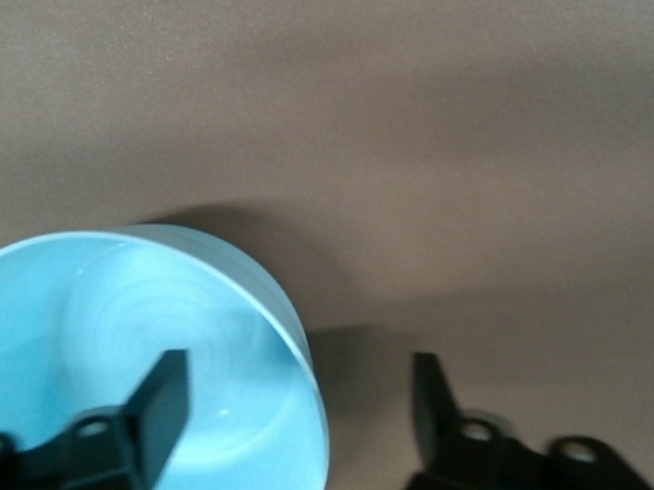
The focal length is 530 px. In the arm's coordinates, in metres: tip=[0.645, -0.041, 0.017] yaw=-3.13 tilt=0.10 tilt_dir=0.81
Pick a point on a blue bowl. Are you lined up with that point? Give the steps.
Blue bowl: pixel (34, 346)
Where the gripper would land: (311, 343)
Gap right in the image ≈ -0.092 m
Gap up in the image ≈ 0.003 m
Image right, in the arm's axes = (cos(yaw), sin(yaw)) = (cos(-3.13), sin(-3.13)) = (-1.000, -0.012)
Image up, in the arm's axes = (-sin(yaw), cos(yaw)) = (0.012, -1.000)
Move = gap right · image right + gap up · image up = -0.092 · (-1.000, -0.012) + 0.003 · (0.012, -1.000) = (0.092, -0.002) m
Goal = tip + move = (0.645, -0.041) + (0.092, -0.002) = (0.737, -0.043) m
Distance to move = √(0.092² + (-0.002)²) = 0.092 m
Lined up (within 0.02 m)? 0.092 ≥ 0.02, so no
